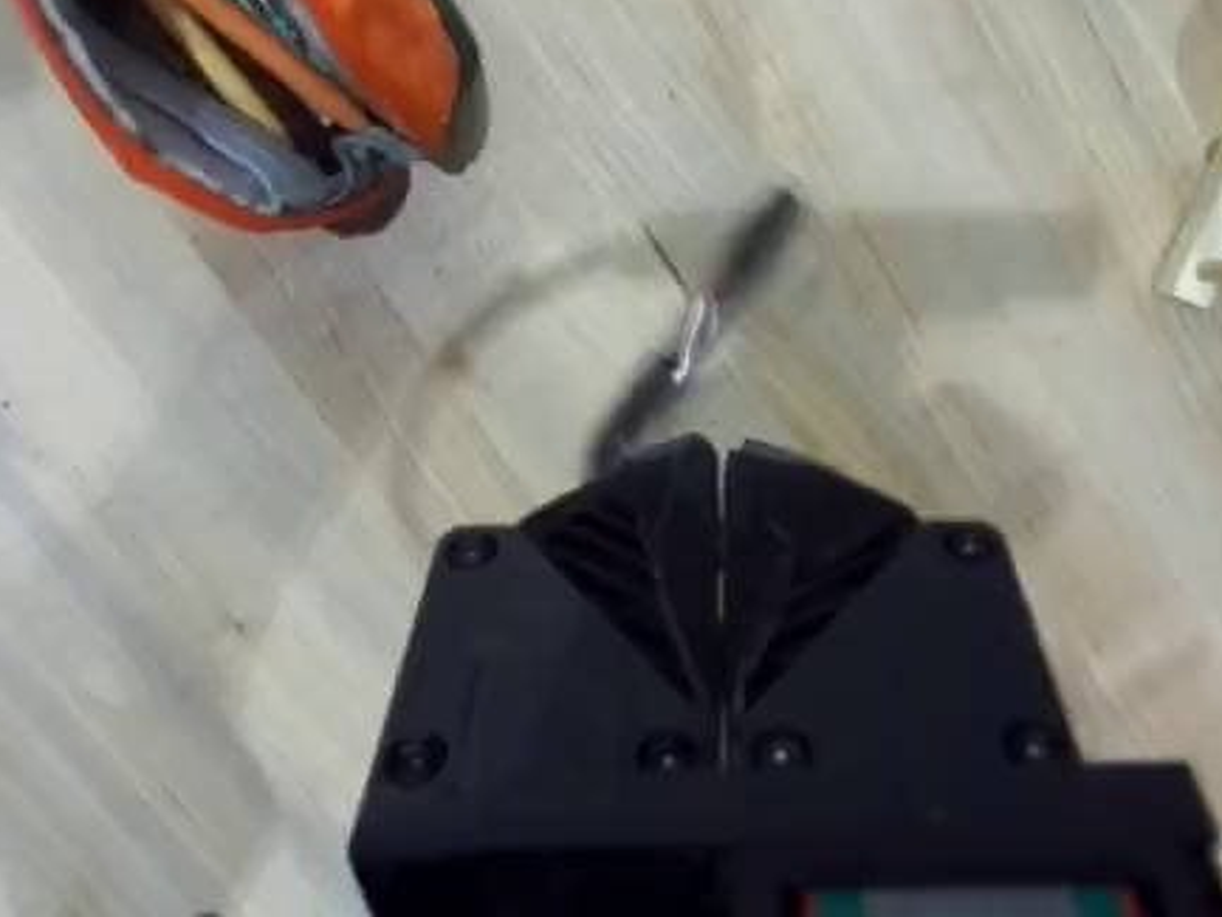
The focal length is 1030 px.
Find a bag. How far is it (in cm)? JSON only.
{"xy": [252, 32], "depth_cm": 32.1}
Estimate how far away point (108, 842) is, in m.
0.398
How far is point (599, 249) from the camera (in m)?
0.370
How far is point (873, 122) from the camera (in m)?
0.367
